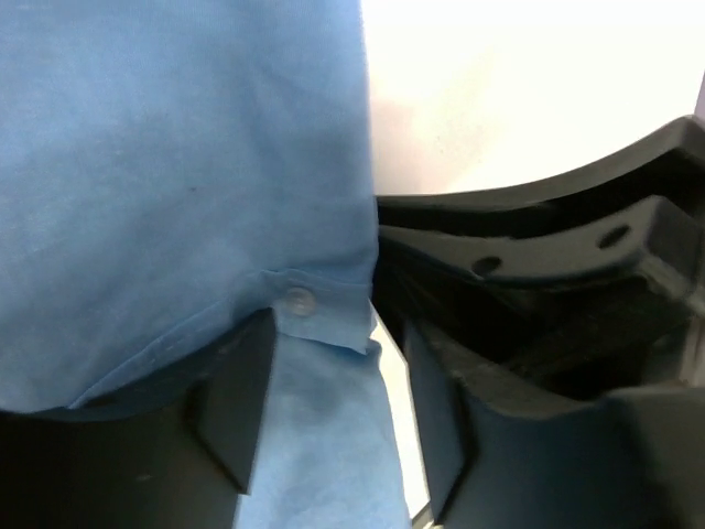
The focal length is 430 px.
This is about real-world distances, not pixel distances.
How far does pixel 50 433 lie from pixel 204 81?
0.307ft

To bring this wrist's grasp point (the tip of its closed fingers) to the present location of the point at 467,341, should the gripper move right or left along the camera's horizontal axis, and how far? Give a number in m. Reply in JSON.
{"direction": "right", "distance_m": 0.040}

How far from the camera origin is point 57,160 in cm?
9.8

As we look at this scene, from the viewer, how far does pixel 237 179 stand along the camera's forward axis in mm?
123

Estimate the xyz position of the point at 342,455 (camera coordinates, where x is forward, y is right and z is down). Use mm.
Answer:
(165, -5, 71)

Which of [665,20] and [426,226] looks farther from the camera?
[665,20]

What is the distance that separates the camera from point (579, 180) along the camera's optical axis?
12.6 cm

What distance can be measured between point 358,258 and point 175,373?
70mm

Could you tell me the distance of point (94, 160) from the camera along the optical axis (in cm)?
10.2

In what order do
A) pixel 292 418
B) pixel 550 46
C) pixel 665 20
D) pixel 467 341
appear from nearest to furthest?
pixel 467 341
pixel 292 418
pixel 550 46
pixel 665 20

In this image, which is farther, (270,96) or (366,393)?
(366,393)

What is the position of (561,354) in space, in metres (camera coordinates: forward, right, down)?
(0.103, 0.049, 0.020)

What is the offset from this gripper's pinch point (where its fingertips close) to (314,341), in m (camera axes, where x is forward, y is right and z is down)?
(0.004, -0.009, 0.009)

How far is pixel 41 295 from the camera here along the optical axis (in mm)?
104

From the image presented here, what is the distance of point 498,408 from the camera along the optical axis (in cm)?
6.5

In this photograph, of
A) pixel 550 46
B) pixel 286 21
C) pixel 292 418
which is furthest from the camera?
pixel 550 46

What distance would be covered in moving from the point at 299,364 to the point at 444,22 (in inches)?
5.93

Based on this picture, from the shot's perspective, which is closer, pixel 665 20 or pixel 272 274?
pixel 272 274

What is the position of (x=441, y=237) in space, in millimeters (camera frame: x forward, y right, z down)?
(135, 27, -10)

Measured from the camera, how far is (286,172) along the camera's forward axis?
0.416 ft

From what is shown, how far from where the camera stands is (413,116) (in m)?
0.190

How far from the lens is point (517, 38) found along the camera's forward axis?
21.1 cm

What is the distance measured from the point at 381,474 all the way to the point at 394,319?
6.6 centimetres

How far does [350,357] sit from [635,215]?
0.101 m

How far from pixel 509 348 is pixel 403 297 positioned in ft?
0.131

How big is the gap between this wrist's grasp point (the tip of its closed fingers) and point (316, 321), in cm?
0.8

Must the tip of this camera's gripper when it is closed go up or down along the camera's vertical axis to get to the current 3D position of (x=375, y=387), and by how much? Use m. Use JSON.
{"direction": "down", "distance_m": 0.029}
